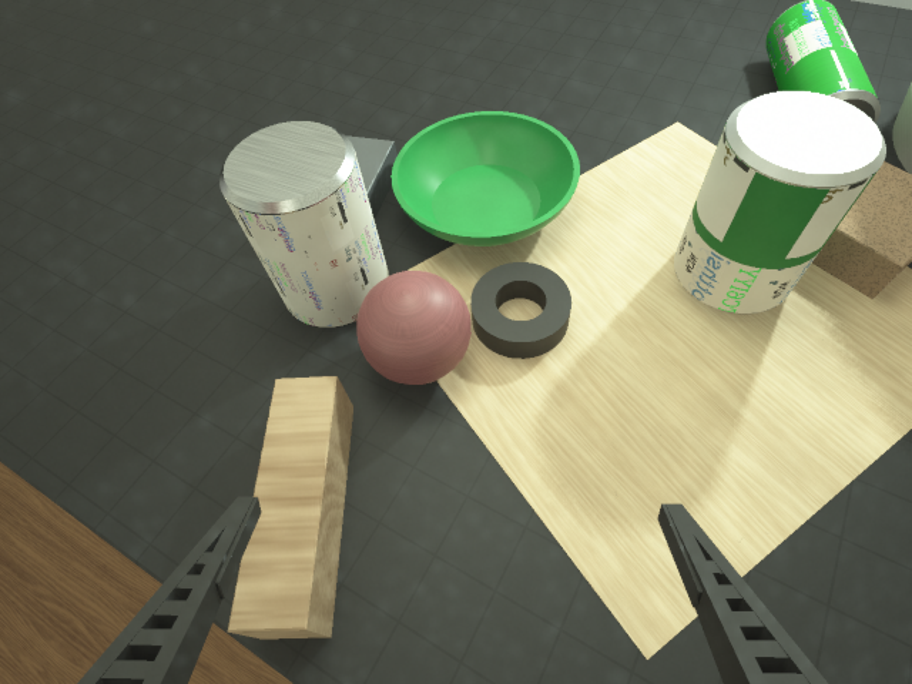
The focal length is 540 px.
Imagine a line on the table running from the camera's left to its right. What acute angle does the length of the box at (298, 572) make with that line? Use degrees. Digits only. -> 89
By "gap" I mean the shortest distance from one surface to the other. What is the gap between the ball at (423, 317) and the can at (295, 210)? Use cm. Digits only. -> 1.6
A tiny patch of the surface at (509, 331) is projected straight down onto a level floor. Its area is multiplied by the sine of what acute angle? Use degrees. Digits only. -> 90
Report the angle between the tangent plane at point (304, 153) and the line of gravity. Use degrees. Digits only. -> 90
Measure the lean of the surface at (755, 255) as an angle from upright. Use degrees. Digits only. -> 0
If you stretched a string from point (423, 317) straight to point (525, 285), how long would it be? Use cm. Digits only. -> 9.5
